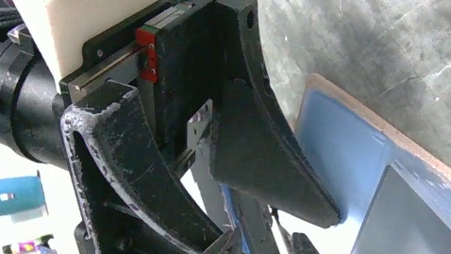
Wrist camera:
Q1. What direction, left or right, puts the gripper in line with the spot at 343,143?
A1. right

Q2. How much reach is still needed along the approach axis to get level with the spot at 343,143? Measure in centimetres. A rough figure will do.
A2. approximately 7 centimeters

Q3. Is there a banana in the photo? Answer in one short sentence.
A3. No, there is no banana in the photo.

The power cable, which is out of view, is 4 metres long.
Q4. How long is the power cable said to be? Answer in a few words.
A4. 4 metres

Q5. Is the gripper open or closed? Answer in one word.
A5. Open

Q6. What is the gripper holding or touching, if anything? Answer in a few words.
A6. Nothing that can be clearly seen

